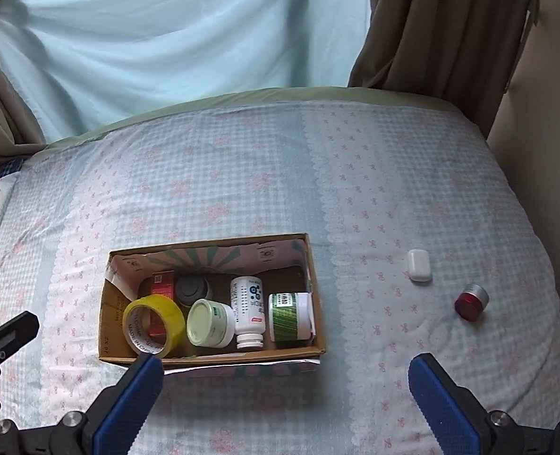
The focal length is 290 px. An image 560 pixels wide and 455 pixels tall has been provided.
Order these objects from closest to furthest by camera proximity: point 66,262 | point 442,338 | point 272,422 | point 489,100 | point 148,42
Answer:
point 272,422 → point 442,338 → point 66,262 → point 489,100 → point 148,42

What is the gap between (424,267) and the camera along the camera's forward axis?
451mm

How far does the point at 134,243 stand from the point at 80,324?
0.641ft

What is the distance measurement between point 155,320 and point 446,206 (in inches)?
22.98

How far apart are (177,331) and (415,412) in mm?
384

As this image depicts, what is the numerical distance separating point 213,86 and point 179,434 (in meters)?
1.04

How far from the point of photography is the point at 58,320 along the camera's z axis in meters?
0.44

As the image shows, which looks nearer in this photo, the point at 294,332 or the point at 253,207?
the point at 294,332

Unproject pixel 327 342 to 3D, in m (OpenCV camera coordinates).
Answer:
(0.074, 0.175, 0.416)

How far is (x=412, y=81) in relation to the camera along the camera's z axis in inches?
29.40

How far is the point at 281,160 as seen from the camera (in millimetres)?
609

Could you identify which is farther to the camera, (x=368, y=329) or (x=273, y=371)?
(x=368, y=329)

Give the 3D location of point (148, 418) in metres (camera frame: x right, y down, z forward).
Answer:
(-0.214, 0.294, 0.350)

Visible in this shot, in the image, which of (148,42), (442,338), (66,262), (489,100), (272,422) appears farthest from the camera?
(148,42)

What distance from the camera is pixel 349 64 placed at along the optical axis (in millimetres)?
907

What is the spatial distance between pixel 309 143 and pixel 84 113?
96.5 cm

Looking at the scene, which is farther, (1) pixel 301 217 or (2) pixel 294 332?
(1) pixel 301 217

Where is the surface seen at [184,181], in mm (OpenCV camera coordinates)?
(-205, -104, 598)

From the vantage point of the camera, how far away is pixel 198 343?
372 millimetres

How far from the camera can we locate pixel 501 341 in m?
0.37

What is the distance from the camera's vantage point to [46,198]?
0.63 metres

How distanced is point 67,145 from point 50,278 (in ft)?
1.62

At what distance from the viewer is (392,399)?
354 mm
